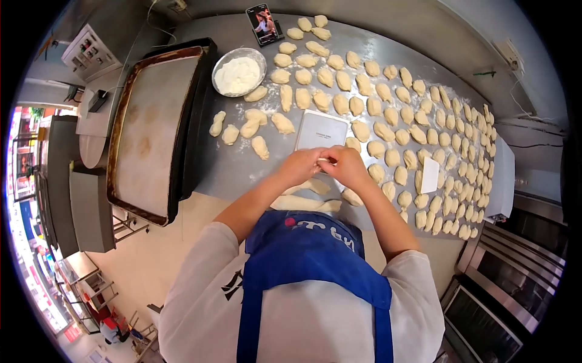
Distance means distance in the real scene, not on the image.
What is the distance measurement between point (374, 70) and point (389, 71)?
0.186ft

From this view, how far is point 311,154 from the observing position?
0.449 metres

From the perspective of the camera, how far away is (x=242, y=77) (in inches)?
21.56

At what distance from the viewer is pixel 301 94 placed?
0.554 meters

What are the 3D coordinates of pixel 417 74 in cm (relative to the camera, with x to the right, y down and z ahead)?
(49.4, -41.4, 51.2)

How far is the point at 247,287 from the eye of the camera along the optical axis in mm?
207

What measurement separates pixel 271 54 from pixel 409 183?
688 millimetres

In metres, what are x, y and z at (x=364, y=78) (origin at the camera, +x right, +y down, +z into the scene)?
(0.250, -0.347, 0.533)

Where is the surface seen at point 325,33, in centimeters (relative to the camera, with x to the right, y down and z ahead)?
(12.3, -52.4, 50.1)

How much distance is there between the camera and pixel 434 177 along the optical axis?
531 millimetres

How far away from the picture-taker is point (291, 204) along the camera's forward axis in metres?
0.573

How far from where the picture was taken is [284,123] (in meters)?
0.562

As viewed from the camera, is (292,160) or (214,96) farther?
(214,96)

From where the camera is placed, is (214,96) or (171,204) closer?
(171,204)

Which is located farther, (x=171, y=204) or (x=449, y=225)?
(x=449, y=225)

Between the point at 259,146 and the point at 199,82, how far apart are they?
30.5 centimetres

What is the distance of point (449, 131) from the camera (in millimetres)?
527

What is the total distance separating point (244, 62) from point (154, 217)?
61.2cm

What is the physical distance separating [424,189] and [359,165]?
0.373 meters

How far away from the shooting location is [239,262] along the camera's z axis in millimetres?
287

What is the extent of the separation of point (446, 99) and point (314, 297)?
32.23 inches
